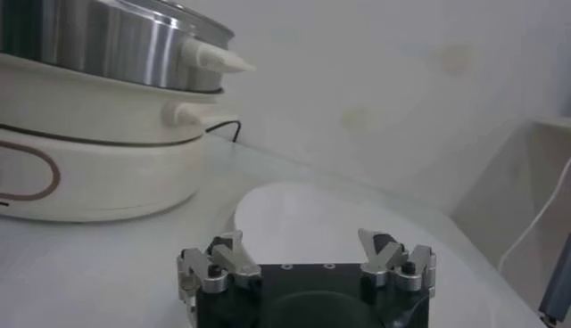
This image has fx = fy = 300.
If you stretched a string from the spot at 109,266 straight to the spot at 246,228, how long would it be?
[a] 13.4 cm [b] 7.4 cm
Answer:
[a] 13.4 cm
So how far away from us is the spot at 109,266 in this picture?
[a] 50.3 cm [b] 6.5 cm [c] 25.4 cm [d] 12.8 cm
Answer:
[c] 25.4 cm
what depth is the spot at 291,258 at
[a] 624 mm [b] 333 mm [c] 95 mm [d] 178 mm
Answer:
[b] 333 mm
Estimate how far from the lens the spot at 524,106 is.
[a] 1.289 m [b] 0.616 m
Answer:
[b] 0.616 m
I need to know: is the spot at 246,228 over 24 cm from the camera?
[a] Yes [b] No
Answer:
[a] Yes
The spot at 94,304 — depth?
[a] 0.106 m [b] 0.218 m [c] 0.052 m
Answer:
[b] 0.218 m
